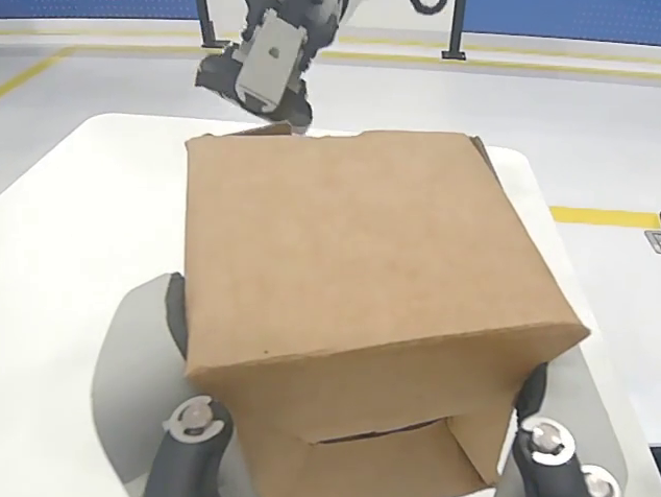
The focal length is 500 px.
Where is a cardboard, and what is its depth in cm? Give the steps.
Pixel: (375, 302)
Edge pixels: (188, 334), (580, 324)
Apparent span = sqrt((580 - 188)**2 + (334 - 324)**2) = 392 px
Real span ~ 7.6 cm
Depth = focal length * real span / apparent span = 500 * 7.6 / 392 = 9.7 cm
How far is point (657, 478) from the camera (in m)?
0.33
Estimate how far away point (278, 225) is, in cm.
11.3
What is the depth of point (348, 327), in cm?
9.4
